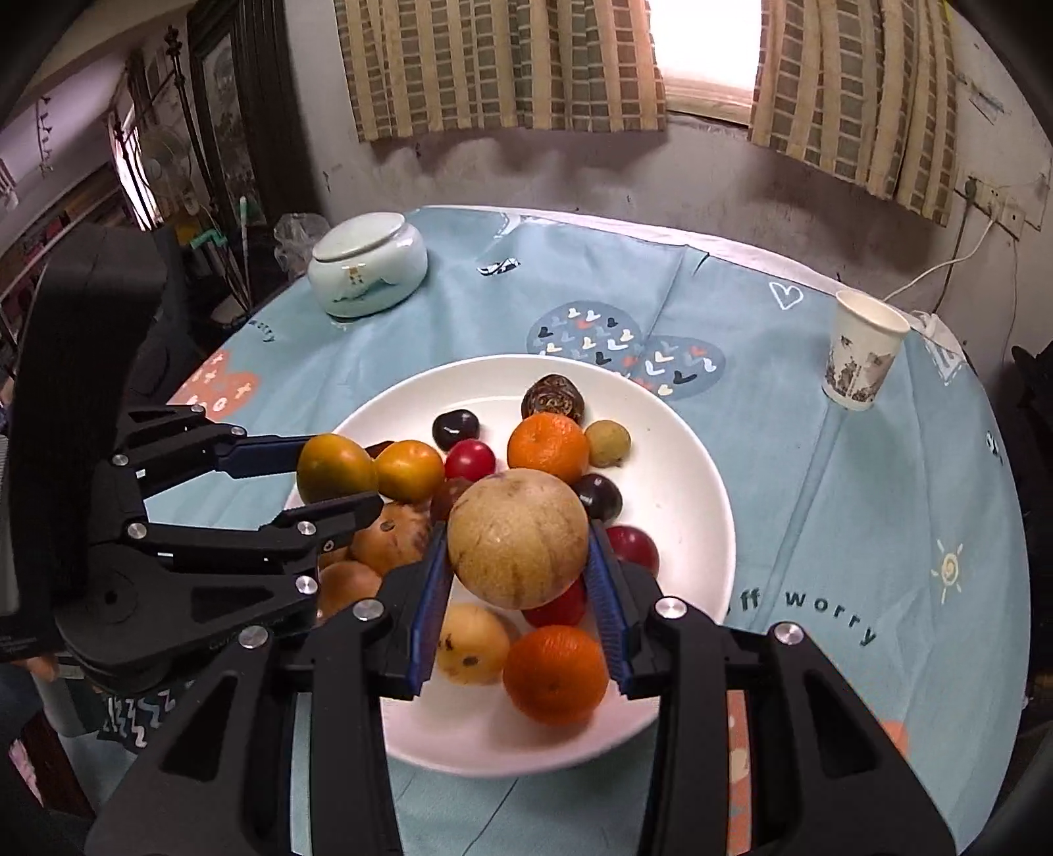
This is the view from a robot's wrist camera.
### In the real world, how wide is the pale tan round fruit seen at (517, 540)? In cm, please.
3.9 cm

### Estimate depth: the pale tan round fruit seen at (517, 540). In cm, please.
9.9 cm

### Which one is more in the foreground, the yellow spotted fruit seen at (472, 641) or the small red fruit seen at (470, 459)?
the yellow spotted fruit

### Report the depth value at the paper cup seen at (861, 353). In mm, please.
224 mm

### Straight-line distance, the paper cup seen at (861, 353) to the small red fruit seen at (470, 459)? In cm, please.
29.8 cm

